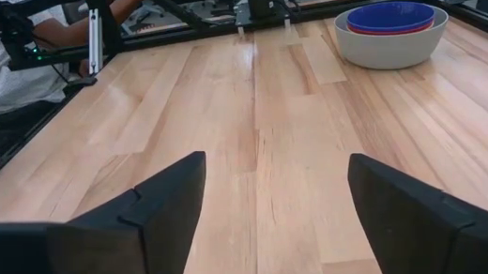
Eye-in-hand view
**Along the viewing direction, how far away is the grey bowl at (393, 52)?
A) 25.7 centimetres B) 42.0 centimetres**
B

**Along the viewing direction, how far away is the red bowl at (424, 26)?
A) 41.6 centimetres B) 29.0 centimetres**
A

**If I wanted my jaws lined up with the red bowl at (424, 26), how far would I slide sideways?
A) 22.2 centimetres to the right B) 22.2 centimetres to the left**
A

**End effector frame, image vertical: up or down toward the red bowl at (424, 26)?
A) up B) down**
A

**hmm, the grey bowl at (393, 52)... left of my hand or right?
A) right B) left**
A

